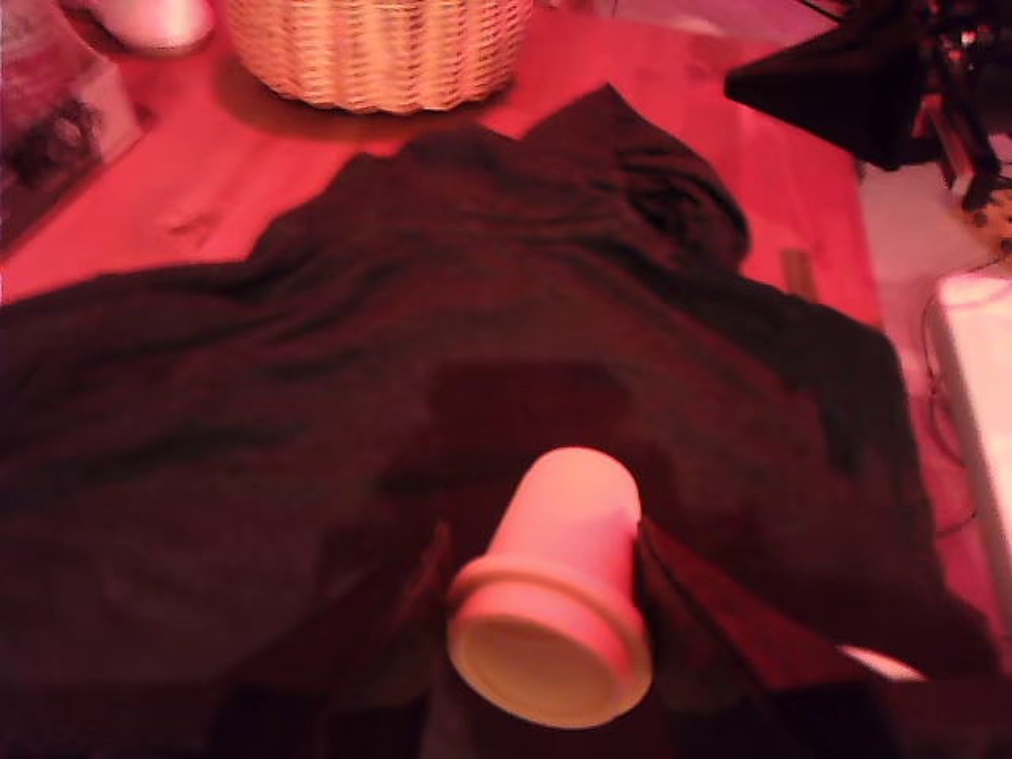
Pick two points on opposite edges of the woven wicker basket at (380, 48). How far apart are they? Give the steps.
Real span: about 19.7 cm
Opposite edges: (239, 57), (514, 57)
Span in the image = 514 - 239 = 275 px
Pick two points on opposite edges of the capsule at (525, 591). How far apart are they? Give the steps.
Real span: about 2.9 cm
Opposite edges: (450, 598), (631, 583)
Span in the image = sqrt((631 - 450)^2 + (598 - 583)^2) = 182 px
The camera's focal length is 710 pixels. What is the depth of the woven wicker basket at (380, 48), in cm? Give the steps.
Depth = focal length * real span / span in the image = 710 * 19.7 / 275 = 50.9 cm
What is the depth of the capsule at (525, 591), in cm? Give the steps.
Depth = focal length * real span / span in the image = 710 * 2.9 / 182 = 11.3 cm
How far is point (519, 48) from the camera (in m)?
0.539
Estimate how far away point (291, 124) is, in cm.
51.1
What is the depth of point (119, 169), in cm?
46.1
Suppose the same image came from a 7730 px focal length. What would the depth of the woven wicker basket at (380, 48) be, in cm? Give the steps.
Depth = focal length * real span / span in the image = 7730 * 19.7 / 275 = 553.7 cm
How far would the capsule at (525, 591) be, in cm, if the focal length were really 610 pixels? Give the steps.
Depth = focal length * real span / span in the image = 610 * 2.9 / 182 = 9.7 cm
